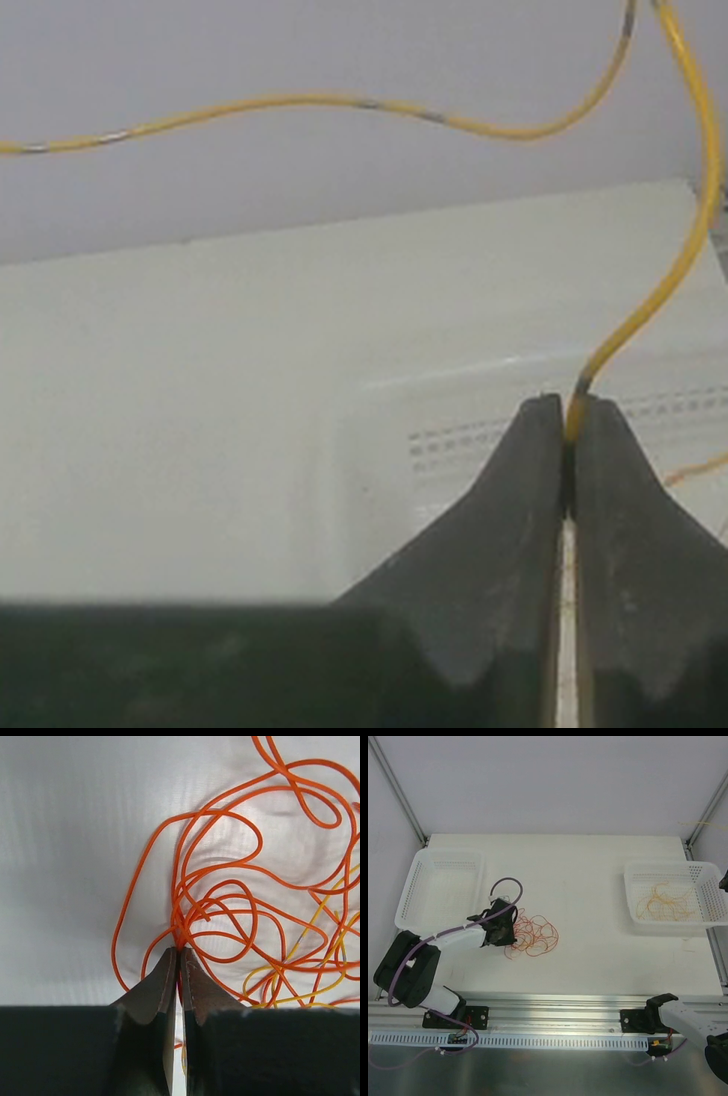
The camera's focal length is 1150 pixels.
Relative to the camera, point (303,147) is deeper than point (461,559) by 787mm.
Relative to the camera, point (441,65) is deeper than point (374,465) by 110mm.
Relative to the camera, point (215,153) is deeper than point (459,456) by 135mm.
Point (215,539) is at a depth of 778mm.
